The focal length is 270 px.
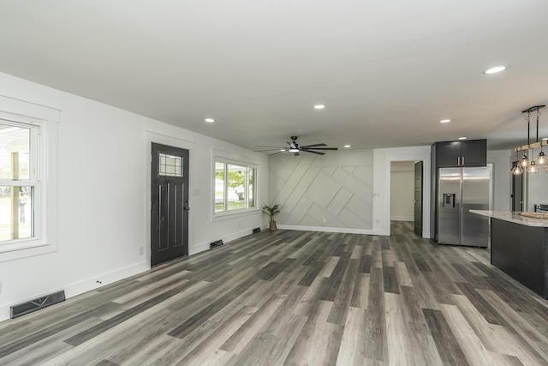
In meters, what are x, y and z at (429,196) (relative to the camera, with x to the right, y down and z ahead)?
(4.04, 0.36, 6.93)

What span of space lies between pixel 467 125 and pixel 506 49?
119 inches

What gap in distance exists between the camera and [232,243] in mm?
6367

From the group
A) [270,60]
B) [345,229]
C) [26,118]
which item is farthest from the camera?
[345,229]

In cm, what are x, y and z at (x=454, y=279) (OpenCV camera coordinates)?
(264, 141, 391)

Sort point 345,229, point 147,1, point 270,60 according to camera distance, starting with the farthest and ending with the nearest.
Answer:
point 345,229
point 270,60
point 147,1

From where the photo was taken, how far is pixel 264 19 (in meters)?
1.75

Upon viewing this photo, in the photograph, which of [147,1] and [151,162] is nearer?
[147,1]

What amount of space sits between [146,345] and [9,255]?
70.6 inches

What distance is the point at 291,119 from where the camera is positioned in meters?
4.32

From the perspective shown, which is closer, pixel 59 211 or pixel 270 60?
pixel 270 60

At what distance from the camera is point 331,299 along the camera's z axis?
10.4 ft

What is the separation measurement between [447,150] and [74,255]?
7.38 meters

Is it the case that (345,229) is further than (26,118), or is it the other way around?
(345,229)

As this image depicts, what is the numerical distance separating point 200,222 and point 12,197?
3063mm

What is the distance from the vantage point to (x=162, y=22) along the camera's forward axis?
5.88 ft

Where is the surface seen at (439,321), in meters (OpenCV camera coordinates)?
(1.66, 1.38, 2.67)

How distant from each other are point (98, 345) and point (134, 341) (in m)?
0.28

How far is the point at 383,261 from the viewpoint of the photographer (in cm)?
486

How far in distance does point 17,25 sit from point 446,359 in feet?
12.9

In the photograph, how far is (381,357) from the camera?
81.9 inches

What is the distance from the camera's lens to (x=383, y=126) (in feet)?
15.6

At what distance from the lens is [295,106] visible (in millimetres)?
3650
